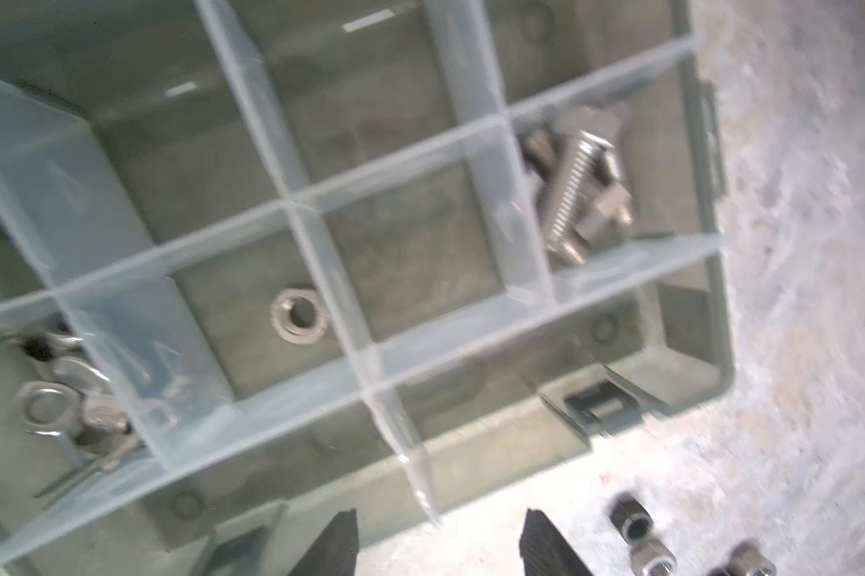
For the black nut at (632, 519) to come early in a sideways sweep across the picture, which side should the sweep start on, right or left?
(A) right
(B) left
(A) right
Would rotating the camera to the right push the silver nut at (652, 560) further from the centre of view?
(A) yes
(B) no
(B) no
To move the silver nut at (652, 560) toward the middle of the image, do I slide it right or left?
(A) right
(B) left
(B) left
